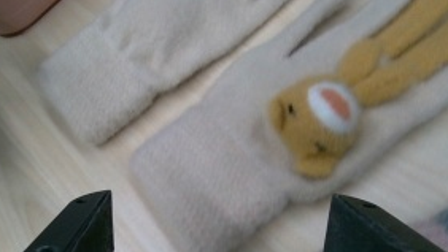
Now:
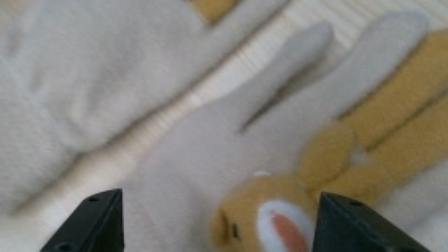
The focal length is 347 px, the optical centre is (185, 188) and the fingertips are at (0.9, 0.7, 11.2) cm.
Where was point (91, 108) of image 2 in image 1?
[166, 59]
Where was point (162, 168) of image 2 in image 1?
[226, 91]
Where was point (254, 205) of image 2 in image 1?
[304, 89]
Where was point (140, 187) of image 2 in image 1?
[208, 107]
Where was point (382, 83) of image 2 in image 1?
[400, 11]
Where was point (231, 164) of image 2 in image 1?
[281, 76]
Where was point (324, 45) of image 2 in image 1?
out of view
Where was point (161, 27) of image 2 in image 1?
out of view
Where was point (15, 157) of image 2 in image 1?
[109, 95]
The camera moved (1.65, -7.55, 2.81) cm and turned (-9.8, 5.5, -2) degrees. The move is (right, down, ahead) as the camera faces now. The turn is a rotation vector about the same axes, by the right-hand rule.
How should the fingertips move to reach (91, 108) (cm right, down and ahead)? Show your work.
In image 1: (166, 59)
Lens distortion: small
Without the rotation = (166, 59) rotated by (9.8, -5.5, 2) degrees = (135, -17)
Parallax in y = -17 - 108 = -125 px
Pixels from centre = -17 - 188 = -205 px
Depth = (focal length * move down - pixels from centre * move ahead) / parallax = (347 * (-7.55) - (-205) * 2.81) / (-125) = (-2619.85 - (-576.05)) / (-125) = -2043.8 / (-125) = 16.4 cm
Right of the camera = (x - centre x) * depth / focal length = (91 - 185) * 16.4 / 347 = -4.4 cm
Down from the camera = (y - centre y) * depth / focal length = (108 - 188) * 16.4 / 347 = -3.8 cm
Offset = (right, down, depth) - fingertips = (-4.4, -3.8, 16.4) - (0.9, 0.7, 11.2) = (-5.3, -4.5, 5.2) cm
Would closing now pinch that exact spot? no
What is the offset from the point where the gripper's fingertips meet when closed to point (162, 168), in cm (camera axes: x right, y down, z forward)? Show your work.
In image 1: (226, 91)
Lens distortion: small
Without the rotation = (226, 91) rotated by (9.8, -5.5, 2) degrees = (199, 25)
Parallax in y = 25 - 168 = -143 px
Pixels from centre = 25 - 188 = -163 px
Depth = (focal length * move down - pixels from centre * move ahead) / parallax = (347 * (-7.55) - (-163) * 2.81) / (-143) = (-2619.85 - (-458.03)) / (-143) = -2161.82 / (-143) = 15.1 cm
Right of the camera = (x - centre x) * depth / focal length = (162 - 185) * 15.1 / 347 = -1.0 cm
Down from the camera = (y - centre y) * depth / focal length = (168 - 188) * 15.1 / 347 = -0.9 cm
Offset = (right, down, depth) - fingertips = (-1.0, -0.9, 15.1) - (0.9, 0.7, 11.2) = (-1.9, -1.6, 3.9) cm
Would closing now pinch that exact spot? no
